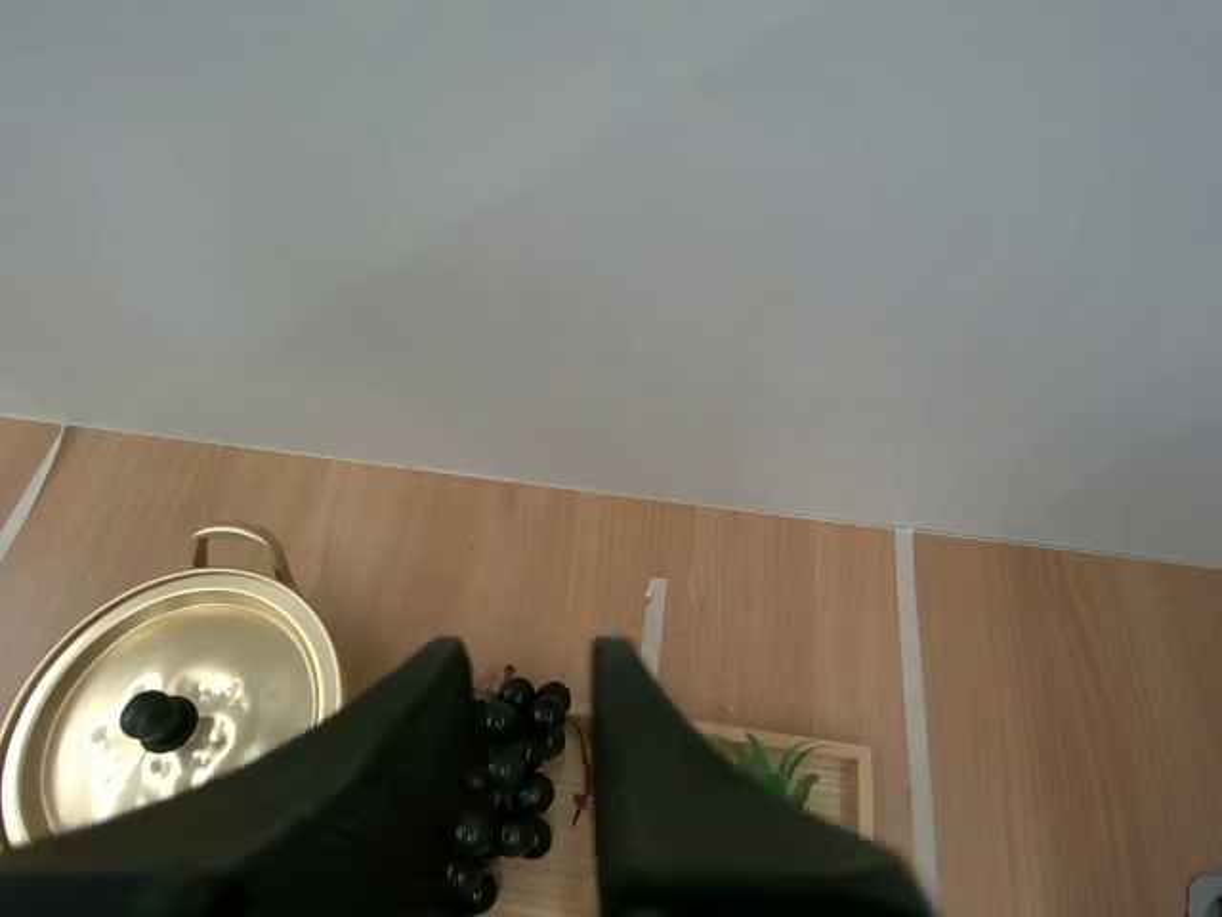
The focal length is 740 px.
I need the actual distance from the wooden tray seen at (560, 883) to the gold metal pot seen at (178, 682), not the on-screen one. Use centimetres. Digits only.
23.0
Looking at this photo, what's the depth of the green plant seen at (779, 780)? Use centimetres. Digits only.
37.3
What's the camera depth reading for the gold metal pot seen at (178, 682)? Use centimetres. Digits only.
38.8
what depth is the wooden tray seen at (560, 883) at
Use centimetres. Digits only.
39.7
